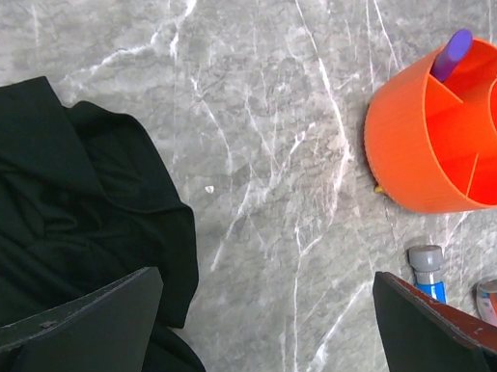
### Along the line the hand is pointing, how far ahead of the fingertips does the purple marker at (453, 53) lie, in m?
The purple marker at (453, 53) is 0.195 m ahead.

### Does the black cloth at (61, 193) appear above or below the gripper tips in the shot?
The black cloth at (61, 193) appears above the gripper tips in the shot.

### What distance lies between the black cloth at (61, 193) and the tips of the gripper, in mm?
Estimated at 163 mm.

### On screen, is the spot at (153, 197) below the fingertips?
No.

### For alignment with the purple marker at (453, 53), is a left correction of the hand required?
no

